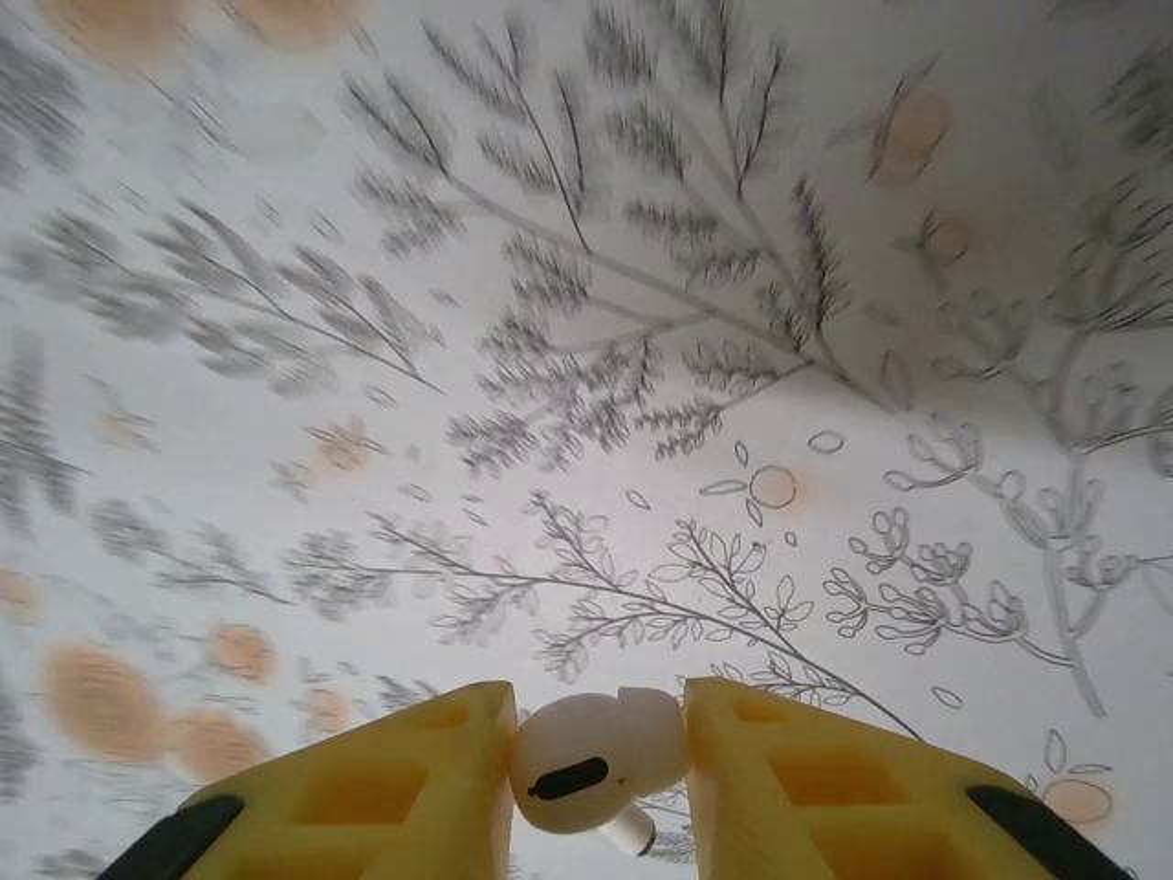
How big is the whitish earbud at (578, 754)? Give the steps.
Physical size ≈ 2.1 cm
Opposite edges: (515, 738), (678, 780)
Size in pixels = √((678 − 515)² + (780 − 738)²) = 168 px
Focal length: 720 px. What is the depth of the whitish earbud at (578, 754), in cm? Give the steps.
Distance = focal length × physical size / size in pixels = 720 × 2.1 / 168 = 9.0 cm
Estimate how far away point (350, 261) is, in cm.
15.1
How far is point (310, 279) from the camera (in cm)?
15.4
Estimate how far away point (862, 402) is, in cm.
13.6
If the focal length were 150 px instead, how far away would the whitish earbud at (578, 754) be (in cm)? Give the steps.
Distance = focal length × physical size / size in pixels = 150 × 2.1 / 168 = 1.9 cm
